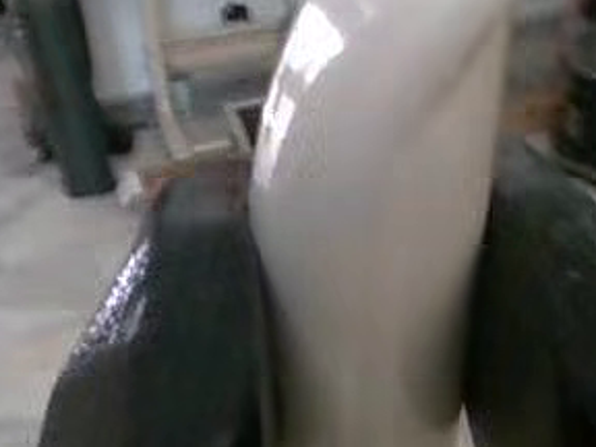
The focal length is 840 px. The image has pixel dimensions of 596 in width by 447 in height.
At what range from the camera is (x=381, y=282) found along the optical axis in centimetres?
7.0

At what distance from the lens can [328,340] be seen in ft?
0.242

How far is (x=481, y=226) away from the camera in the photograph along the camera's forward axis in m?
0.074

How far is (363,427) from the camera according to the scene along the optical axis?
8.0 cm

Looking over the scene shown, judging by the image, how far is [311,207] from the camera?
0.068 meters

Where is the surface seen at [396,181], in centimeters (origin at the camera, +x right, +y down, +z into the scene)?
(0.8, -0.3, 6.6)

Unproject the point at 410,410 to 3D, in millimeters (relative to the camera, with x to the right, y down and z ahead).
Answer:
(11, 18, 81)

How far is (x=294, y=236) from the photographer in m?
0.070

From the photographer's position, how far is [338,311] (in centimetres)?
7.2

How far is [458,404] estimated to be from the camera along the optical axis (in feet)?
0.282

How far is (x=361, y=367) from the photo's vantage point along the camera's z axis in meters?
0.075
